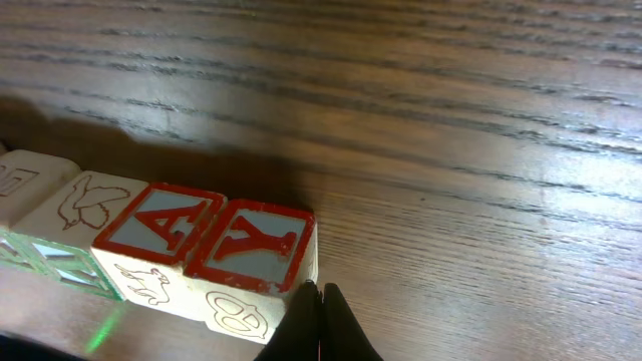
> Looking at this picture, how long is the block at (253, 262) in inches?
1.8 in.
> Tell me the distance from the viewpoint to the block at (253, 262). Answer in inches.
3.5 in.
